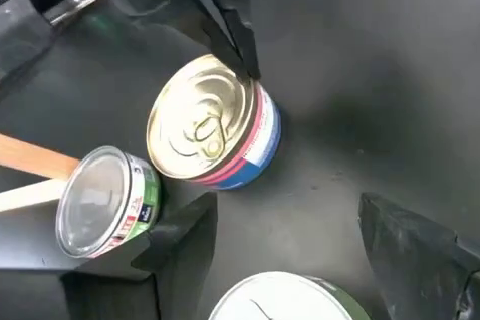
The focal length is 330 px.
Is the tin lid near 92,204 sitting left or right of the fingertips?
left

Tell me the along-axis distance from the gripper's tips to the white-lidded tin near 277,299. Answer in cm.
2.1

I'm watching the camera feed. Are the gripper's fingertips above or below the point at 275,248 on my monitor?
above

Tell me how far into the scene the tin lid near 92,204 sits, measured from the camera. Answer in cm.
24.5

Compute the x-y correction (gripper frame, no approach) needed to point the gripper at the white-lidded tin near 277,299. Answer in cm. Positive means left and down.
[0.3, 6.2]

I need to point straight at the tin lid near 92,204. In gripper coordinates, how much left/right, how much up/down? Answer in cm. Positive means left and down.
[13.9, 6.8]

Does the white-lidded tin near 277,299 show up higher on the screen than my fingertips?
no

